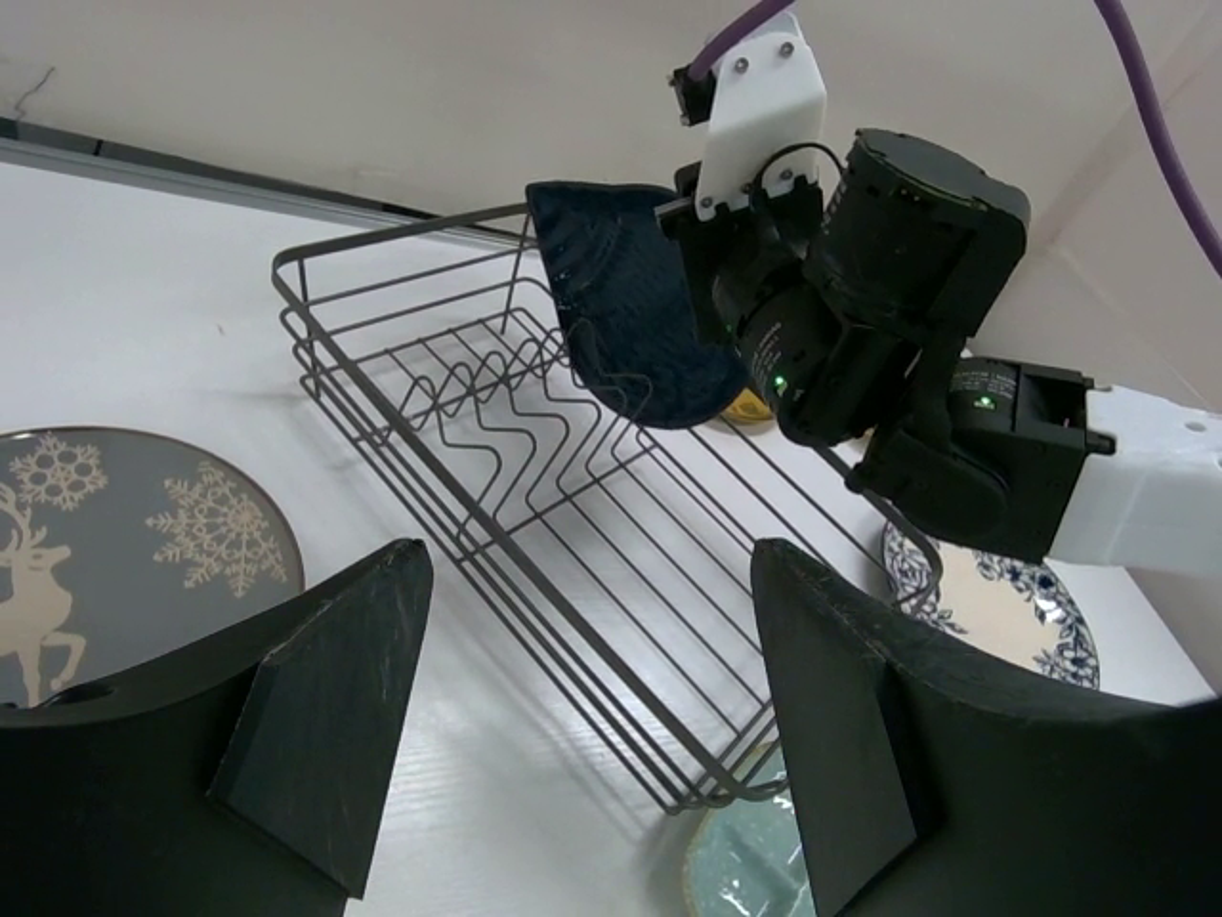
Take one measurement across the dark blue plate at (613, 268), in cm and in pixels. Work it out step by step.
Real size ≈ 17.6 cm
Edge pixels: (585, 184), (682, 427)
Size in pixels = √((682 − 585)² + (427 − 184)²) = 262 px
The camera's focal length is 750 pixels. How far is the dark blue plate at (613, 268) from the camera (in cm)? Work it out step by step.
Depth = focal length × real size ÷ size in pixels = 750 × 17.6 ÷ 262 = 50.4 cm
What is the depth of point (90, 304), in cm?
49.1
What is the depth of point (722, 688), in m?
0.494
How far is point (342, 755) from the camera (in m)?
0.102
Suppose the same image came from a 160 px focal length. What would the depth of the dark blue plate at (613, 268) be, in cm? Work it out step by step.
Depth = focal length × real size ÷ size in pixels = 160 × 17.6 ÷ 262 = 10.7 cm
